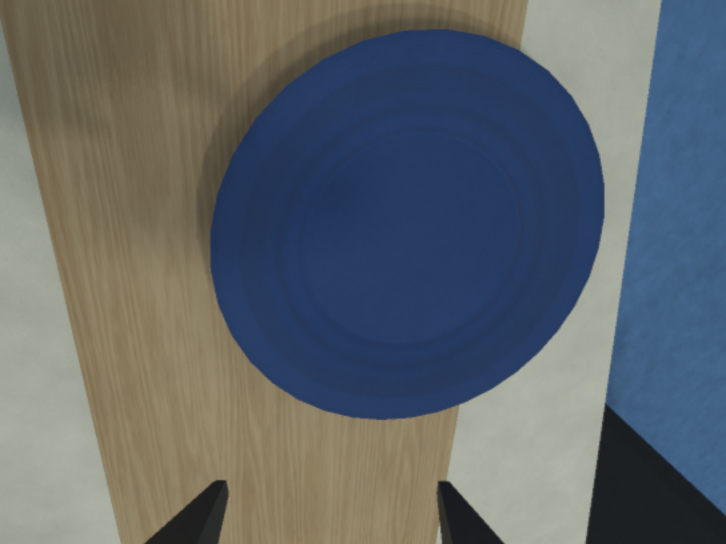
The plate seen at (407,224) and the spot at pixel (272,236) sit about 7.7 centimeters from each other.
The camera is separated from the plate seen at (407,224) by 24.8 centimeters.
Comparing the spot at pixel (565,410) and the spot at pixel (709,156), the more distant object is the spot at pixel (709,156).
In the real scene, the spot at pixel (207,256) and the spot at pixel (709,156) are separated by 167.2 centimeters, point to point.
